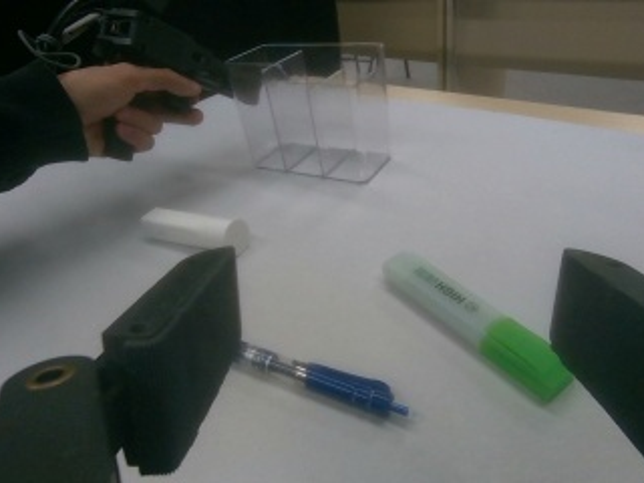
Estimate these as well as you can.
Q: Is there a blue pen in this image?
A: Yes.
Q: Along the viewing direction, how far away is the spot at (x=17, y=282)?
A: Approx. 33.9 cm.
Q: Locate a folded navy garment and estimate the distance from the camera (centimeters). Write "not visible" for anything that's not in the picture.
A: not visible
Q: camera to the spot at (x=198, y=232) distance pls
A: Approx. 32.1 cm.
